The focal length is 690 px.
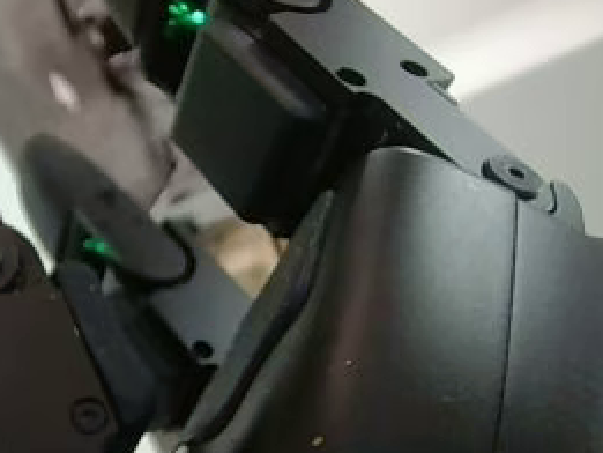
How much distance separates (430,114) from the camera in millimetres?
96

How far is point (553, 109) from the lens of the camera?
2.531m

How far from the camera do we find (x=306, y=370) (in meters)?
0.064

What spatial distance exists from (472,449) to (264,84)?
5.5cm

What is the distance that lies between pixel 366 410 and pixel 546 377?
0.064 feet

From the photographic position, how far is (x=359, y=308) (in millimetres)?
67

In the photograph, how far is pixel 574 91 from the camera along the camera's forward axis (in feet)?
8.315

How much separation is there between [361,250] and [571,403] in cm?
2.4

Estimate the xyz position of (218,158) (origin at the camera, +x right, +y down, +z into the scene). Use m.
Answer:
(-0.012, -0.010, 0.104)

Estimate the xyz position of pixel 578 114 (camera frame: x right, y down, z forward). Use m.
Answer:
(0.875, -0.350, 2.551)

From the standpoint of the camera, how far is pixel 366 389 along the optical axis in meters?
0.062

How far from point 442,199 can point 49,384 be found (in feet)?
0.154

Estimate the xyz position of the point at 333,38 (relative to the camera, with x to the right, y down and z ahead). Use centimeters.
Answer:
(0.4, -2.5, 10.0)

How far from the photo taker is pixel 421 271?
0.235ft

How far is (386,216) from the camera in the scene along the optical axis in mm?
75

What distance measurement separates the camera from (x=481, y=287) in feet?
0.241
